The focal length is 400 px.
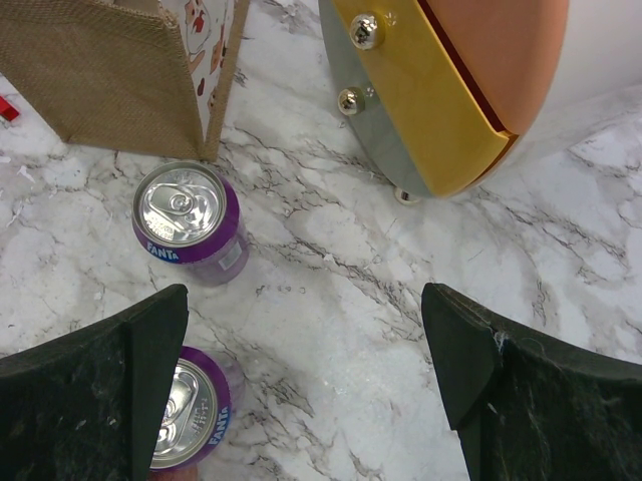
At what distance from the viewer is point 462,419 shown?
0.110 metres

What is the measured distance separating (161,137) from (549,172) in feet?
1.225

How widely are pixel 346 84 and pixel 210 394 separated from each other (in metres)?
0.268

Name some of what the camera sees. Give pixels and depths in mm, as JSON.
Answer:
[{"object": "loose Fanta can", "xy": [186, 223], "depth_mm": 229}]

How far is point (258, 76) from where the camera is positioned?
1.276 feet

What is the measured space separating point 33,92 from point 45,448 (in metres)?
0.308

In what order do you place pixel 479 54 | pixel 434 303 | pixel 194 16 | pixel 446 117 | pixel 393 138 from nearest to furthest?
pixel 434 303 < pixel 479 54 < pixel 446 117 < pixel 194 16 < pixel 393 138

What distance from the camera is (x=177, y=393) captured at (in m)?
0.204

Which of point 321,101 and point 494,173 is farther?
point 321,101

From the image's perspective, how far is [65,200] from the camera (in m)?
0.338

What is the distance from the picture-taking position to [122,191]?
34.5cm

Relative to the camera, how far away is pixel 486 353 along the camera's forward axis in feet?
0.311

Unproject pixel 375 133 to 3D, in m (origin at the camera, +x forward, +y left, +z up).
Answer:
(0.323, -0.043, 0.089)

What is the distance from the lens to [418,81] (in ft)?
0.767

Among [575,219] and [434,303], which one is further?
[575,219]

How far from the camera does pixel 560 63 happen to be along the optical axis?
16.3 cm

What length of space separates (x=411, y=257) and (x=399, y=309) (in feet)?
0.160

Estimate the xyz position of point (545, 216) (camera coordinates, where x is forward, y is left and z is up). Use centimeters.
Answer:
(38.2, -21.7, 2.5)
